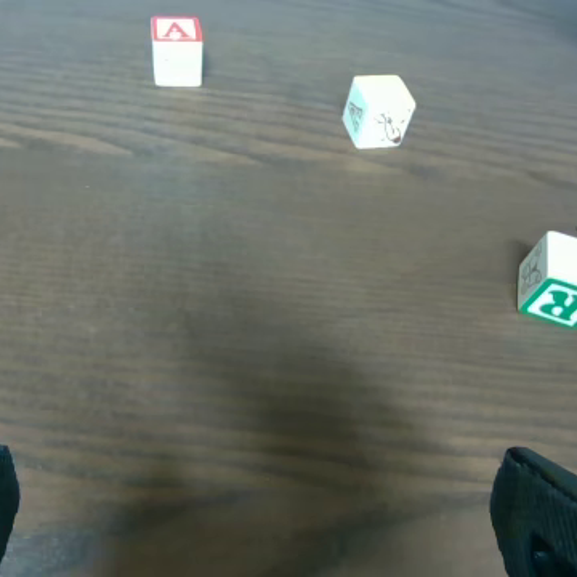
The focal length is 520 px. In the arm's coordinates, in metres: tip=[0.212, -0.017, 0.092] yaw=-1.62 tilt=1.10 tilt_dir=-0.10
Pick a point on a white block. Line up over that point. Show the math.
White block: at (380, 103)
Where the gripper would land: (215, 566)
Error right in the image ≈ 0.082 m
Error up in the image ≈ 0.233 m
Image right, in the arm's axes = (cos(yaw), sin(yaw)) = (cos(-1.62), sin(-1.62)) = (-0.049, -0.999)
Image up, in the arm's axes = (-sin(yaw), cos(yaw)) = (0.999, -0.049)
Move = error right × image right + error up × image up = 0.082 × (-0.049, -0.999) + 0.233 × (0.999, -0.049) = (0.229, -0.093) m
New position = tip + move = (0.212, -0.017) + (0.229, -0.093) = (0.441, -0.110) m
Length of the move = √(0.229² + (-0.093)²) = 0.247 m
Already lined up (within 0.02 m)? 0.247 ≥ 0.02, so no
